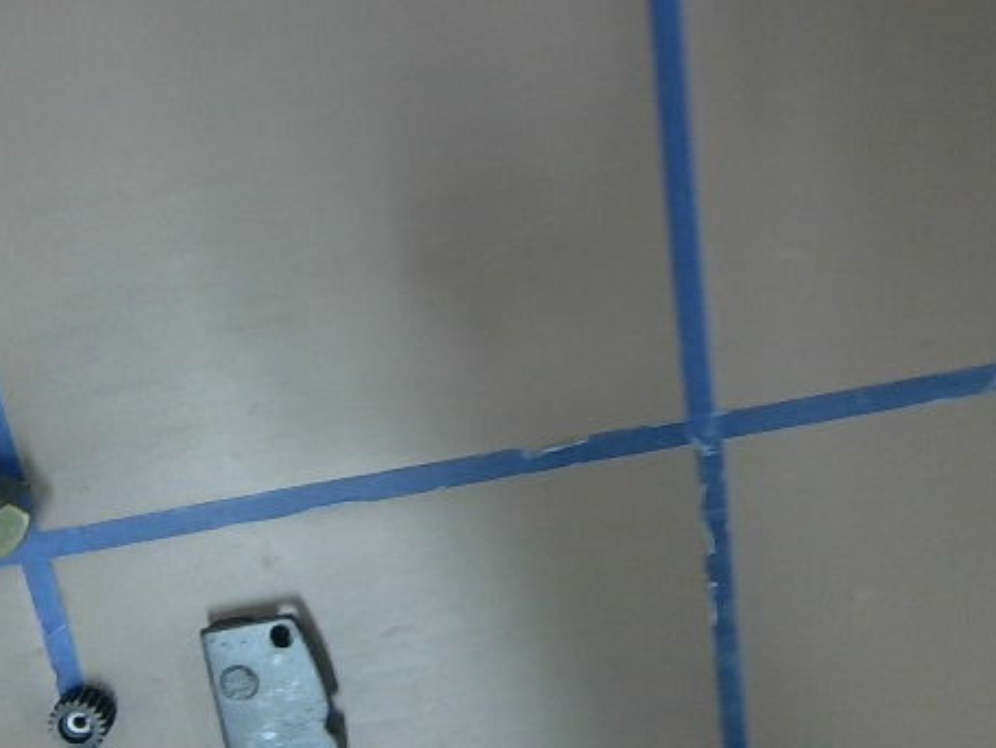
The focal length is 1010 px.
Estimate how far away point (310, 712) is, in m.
0.365
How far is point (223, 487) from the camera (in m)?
0.352
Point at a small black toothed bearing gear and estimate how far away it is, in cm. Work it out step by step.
Position in the image: (83, 716)
Edges: (68, 746), (97, 688)
Size in the image = √((97 - 68)² + (746 - 688)²) = 65 px
Physical size ≈ 2.4 cm
Distance = focal length × physical size / size in the image = 1010 × 2.4 / 65 = 37.3 cm
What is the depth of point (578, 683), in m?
0.375
